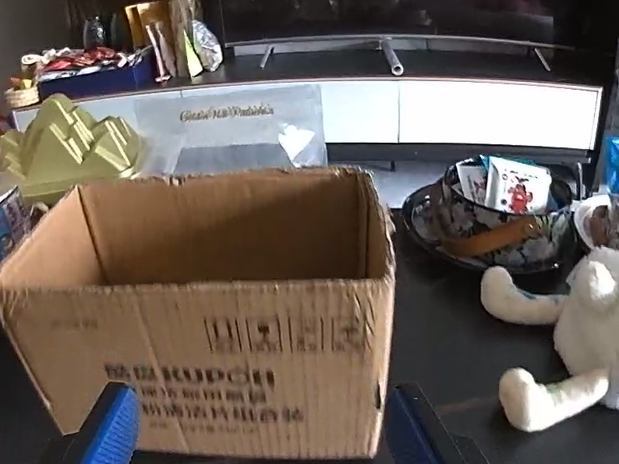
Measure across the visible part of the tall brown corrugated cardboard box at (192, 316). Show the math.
Actual size ≈ 20.3 cm
Edges: (192, 177), (192, 453)
Size in pixels = 453 − 177 = 276 px
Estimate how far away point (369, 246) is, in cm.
32.2
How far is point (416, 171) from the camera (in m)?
1.580
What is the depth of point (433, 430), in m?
0.095
